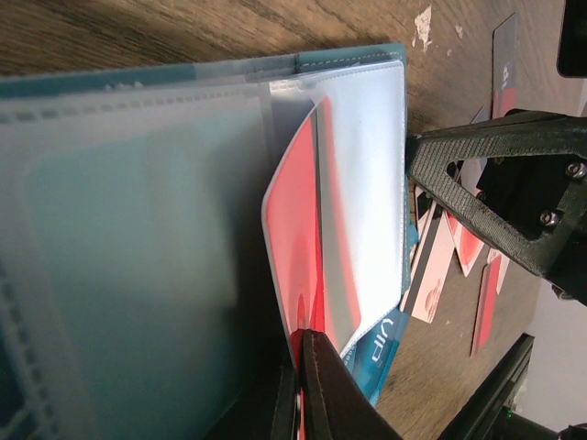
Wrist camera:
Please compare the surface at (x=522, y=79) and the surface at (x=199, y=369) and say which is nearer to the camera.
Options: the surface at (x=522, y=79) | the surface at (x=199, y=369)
the surface at (x=199, y=369)
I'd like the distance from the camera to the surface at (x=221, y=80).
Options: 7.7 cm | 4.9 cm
7.7 cm
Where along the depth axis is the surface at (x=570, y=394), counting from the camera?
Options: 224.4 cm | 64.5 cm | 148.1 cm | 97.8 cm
64.5 cm
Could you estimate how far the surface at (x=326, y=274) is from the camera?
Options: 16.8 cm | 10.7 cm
10.7 cm
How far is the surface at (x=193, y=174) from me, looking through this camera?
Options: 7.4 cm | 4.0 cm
7.4 cm
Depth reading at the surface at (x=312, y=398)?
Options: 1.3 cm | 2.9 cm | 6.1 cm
6.1 cm
